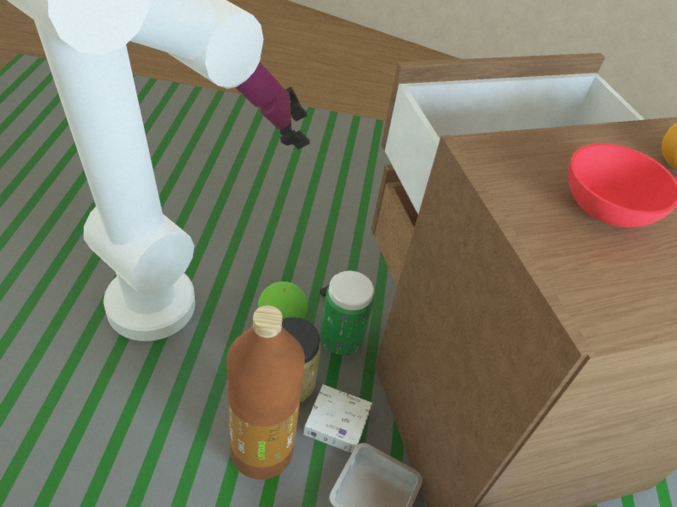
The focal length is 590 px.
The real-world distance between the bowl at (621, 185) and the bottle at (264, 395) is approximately 429 millimeters.
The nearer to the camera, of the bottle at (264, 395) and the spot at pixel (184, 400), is the bottle at (264, 395).
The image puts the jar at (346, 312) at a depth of 877 millimeters.
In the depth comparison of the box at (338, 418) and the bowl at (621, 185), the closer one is the bowl.
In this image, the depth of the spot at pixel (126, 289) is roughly 897 millimeters.
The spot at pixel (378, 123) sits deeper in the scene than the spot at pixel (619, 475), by 671 millimeters.
